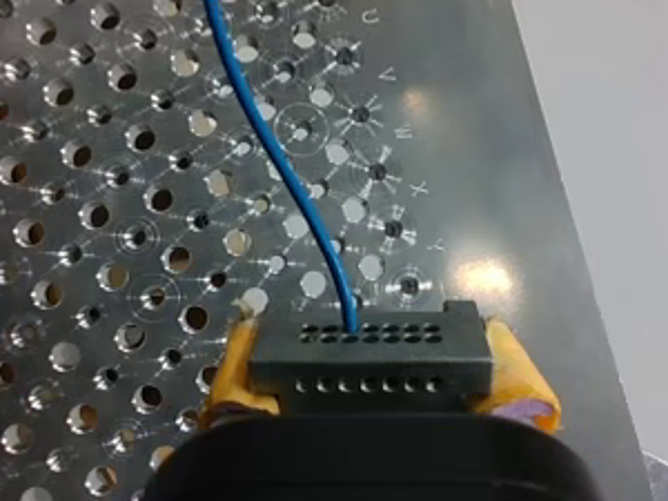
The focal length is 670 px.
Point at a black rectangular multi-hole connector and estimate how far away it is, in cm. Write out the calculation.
Location: (410, 366)
Edge pixels: (250, 359), (488, 355)
Span in the image = sqrt((488 - 250)**2 + (359 - 355)**2) = 238 px
Physical span ~ 3.7 cm
Distance from the camera = focal length * physical span / span in the image = 670 * 3.7 / 238 = 10.4 cm
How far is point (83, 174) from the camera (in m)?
0.211
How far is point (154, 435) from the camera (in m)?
0.211
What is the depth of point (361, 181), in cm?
22.2
